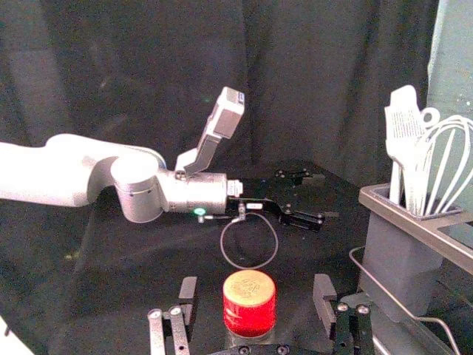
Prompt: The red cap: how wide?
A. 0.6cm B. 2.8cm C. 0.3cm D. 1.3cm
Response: B. 2.8cm

